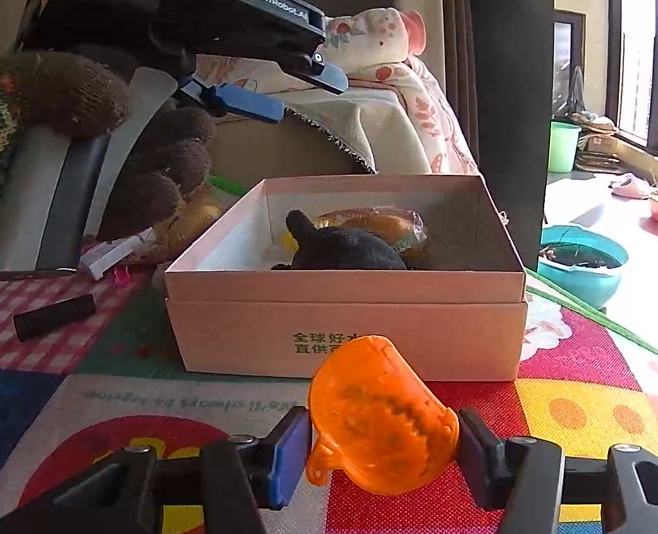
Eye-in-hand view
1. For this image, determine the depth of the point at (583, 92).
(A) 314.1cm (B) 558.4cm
A
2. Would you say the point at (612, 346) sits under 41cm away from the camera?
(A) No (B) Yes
B
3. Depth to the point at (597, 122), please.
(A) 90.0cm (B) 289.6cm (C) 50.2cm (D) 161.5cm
B
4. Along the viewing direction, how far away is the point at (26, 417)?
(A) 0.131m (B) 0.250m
B
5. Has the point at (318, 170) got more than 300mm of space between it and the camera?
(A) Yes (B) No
A
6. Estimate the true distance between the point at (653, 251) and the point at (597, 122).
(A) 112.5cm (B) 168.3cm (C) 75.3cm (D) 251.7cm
B
